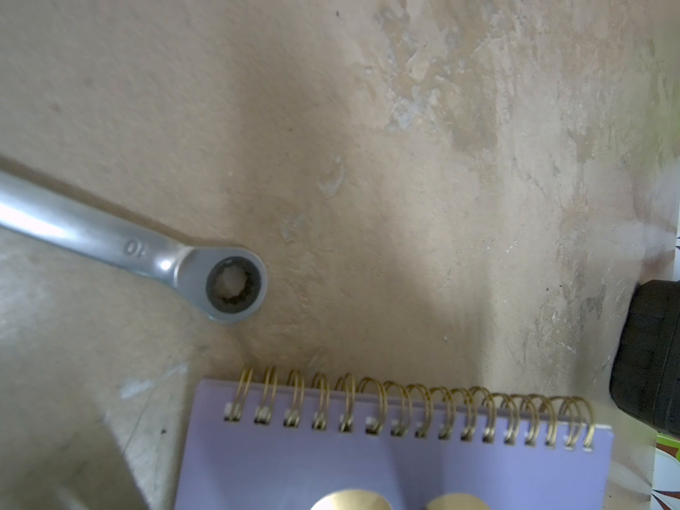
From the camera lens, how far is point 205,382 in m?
0.069

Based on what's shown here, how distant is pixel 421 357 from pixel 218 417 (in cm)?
8.3

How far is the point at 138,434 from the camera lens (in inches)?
2.60

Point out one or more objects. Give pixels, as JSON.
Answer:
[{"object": "ring wrench", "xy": [83, 225]}]

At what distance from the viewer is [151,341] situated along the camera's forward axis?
0.203 ft

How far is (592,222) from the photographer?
0.183 m

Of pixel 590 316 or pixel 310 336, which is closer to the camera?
pixel 310 336

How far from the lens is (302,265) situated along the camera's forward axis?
0.081 metres

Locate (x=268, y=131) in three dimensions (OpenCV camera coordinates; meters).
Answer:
(-0.017, -0.027, 0.066)

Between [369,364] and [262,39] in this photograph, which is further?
[369,364]

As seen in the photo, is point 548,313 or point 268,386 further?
point 548,313

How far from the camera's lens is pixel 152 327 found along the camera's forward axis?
61 millimetres

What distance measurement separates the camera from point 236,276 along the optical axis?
7.0cm

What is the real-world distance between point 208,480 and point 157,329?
35 mm

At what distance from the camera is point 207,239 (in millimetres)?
64

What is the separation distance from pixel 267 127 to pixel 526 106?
10.9cm

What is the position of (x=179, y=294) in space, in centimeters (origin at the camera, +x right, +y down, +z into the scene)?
(-3.6, 0.8, 6.1)

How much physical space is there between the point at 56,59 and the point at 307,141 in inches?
1.89
